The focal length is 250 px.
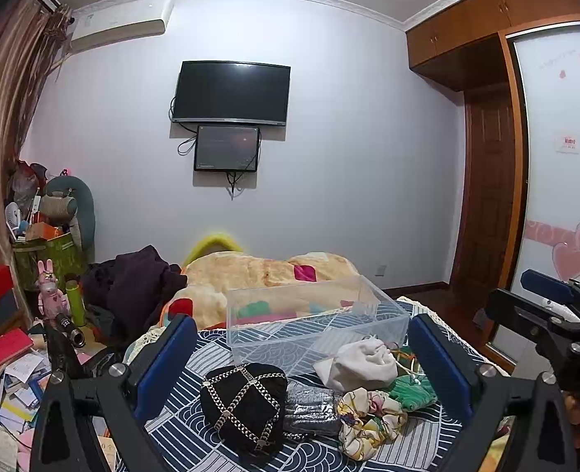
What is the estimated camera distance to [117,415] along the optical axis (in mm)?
44

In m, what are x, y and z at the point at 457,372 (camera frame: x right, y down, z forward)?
(0.057, 0.047, 0.064)

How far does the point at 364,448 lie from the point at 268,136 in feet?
5.440

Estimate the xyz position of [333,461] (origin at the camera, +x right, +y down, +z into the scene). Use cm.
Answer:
(4.2, 23.2, 18.1)

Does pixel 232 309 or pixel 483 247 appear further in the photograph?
pixel 483 247

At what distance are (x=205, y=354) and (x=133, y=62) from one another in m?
1.917

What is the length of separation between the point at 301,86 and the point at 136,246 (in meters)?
1.569

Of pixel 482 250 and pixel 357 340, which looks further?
pixel 482 250

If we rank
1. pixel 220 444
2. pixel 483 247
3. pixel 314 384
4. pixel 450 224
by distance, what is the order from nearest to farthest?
pixel 220 444, pixel 314 384, pixel 483 247, pixel 450 224

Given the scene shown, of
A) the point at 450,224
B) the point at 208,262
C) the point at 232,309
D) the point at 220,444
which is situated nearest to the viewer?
the point at 220,444

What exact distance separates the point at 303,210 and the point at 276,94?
0.810 meters

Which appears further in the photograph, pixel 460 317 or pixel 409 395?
pixel 460 317

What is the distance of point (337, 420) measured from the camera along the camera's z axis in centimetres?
20.5

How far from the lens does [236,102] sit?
4.638 feet

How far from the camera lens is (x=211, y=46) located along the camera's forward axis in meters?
1.337

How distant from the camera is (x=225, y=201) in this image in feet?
5.253

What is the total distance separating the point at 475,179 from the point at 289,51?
192.0 cm

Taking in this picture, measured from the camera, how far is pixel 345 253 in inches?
74.38

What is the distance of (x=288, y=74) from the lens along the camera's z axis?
144.5 centimetres

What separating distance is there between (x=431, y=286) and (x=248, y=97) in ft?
7.554

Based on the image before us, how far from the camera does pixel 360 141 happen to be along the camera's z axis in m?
1.735

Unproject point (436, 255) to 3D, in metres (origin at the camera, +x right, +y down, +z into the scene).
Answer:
(1.408, 0.179, 2.154)

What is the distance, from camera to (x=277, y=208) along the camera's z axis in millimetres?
1692
